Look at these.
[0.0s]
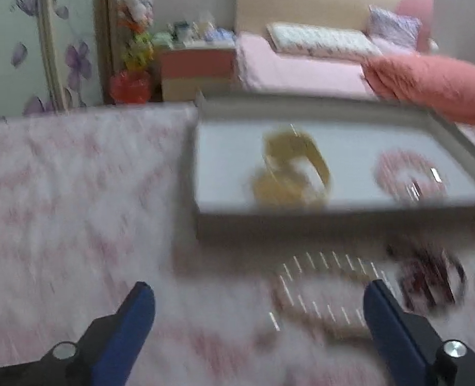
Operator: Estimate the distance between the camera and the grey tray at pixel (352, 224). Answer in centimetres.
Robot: 21.9
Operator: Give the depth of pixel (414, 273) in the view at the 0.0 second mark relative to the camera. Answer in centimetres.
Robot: 20.2
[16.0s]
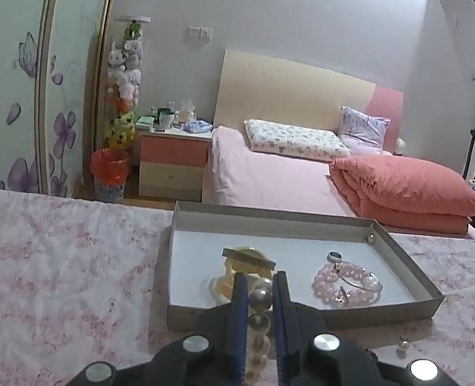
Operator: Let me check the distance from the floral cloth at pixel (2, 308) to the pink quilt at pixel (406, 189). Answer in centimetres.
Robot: 137.5
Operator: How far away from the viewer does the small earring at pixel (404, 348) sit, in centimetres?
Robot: 27.6
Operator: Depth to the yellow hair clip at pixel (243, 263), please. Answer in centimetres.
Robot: 33.5
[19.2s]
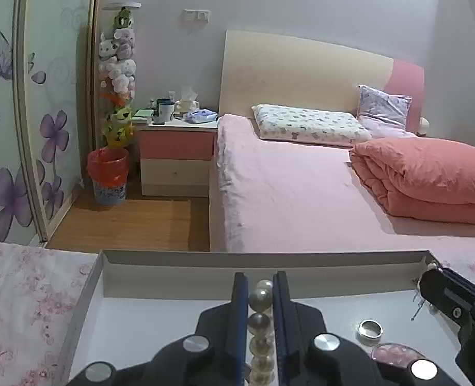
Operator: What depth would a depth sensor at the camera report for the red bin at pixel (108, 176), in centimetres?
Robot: 170.8
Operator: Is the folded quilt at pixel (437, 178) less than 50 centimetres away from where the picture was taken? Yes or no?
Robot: no
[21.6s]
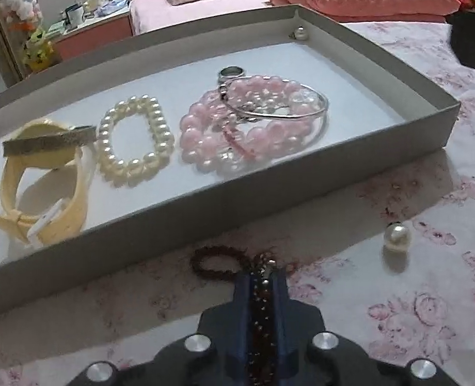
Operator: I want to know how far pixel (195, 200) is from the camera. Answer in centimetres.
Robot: 12.0
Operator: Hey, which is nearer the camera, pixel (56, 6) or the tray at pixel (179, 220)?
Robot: tray at pixel (179, 220)
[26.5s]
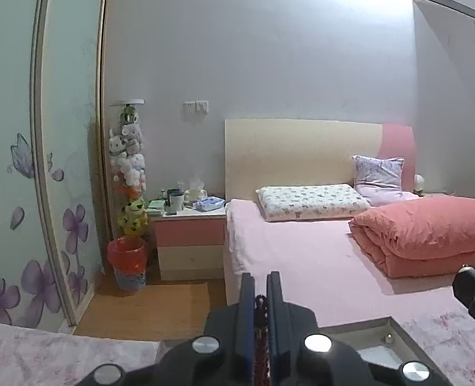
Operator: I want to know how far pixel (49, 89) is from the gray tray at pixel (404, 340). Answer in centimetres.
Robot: 167.3
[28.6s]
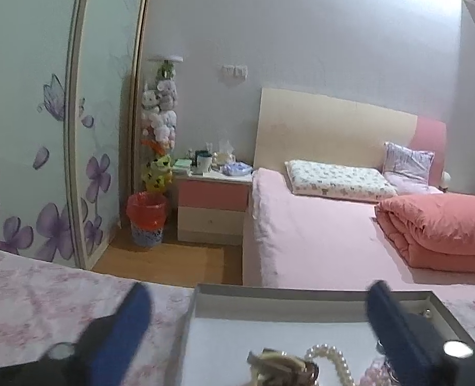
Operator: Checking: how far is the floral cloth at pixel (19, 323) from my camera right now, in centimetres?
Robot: 28.1
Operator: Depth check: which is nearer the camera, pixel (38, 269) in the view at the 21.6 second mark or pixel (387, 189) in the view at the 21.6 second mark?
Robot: pixel (38, 269) in the view at the 21.6 second mark
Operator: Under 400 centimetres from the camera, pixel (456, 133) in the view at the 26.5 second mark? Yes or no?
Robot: yes
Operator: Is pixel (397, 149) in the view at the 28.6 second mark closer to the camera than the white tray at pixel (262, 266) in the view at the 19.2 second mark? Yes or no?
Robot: no
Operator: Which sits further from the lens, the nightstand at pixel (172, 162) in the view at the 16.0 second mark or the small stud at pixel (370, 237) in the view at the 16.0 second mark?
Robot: nightstand
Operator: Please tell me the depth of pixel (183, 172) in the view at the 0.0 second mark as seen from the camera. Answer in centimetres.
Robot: 29.0
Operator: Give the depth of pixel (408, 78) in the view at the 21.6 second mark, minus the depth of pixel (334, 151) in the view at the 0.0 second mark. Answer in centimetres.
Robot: -14.6
